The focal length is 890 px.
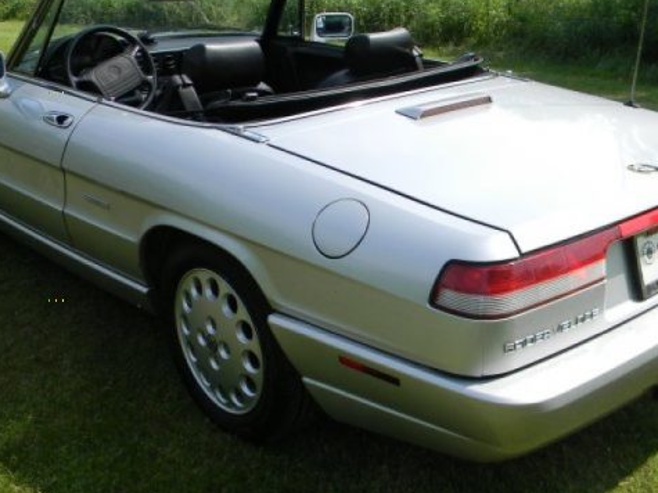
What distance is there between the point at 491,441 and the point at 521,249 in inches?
19.4

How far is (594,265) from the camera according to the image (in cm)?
238

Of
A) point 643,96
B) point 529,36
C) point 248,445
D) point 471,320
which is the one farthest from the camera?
point 529,36

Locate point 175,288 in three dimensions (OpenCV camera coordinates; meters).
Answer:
(-0.54, 0.15, 3.13)

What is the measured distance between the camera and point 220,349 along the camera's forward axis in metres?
3.00

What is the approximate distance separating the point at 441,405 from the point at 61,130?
205 centimetres

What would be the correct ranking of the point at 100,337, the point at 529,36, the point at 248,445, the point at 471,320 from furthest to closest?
the point at 529,36 → the point at 100,337 → the point at 248,445 → the point at 471,320

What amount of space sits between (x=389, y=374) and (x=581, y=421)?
1.73ft

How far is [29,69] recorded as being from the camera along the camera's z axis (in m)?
4.09

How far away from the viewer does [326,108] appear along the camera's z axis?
10.6 ft

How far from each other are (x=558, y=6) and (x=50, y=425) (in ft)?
35.0

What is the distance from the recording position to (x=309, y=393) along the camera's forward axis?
274 cm

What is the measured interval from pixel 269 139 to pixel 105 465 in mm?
1215

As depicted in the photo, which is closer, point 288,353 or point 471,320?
point 471,320

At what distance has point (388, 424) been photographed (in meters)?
2.49

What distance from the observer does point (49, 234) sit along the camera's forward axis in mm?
3805

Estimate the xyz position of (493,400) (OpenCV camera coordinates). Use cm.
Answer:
(40, 38, 219)

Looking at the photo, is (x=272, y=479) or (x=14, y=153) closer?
(x=272, y=479)

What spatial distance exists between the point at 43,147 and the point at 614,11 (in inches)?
376

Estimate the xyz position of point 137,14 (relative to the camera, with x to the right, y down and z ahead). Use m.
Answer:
(-0.91, -1.10, 4.20)

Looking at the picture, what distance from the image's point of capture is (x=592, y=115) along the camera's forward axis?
328 cm

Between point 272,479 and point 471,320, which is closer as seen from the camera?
point 471,320

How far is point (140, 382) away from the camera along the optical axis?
347 centimetres
